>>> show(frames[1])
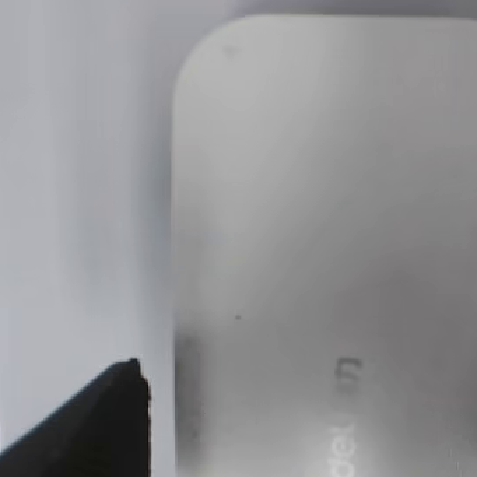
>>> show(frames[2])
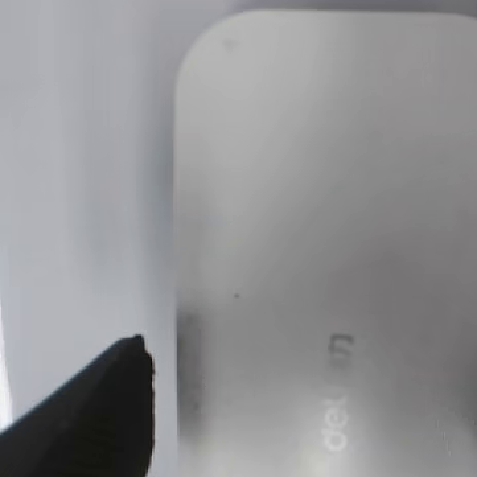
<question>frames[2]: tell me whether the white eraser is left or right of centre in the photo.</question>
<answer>Right</answer>
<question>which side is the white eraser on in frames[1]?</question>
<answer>Right</answer>
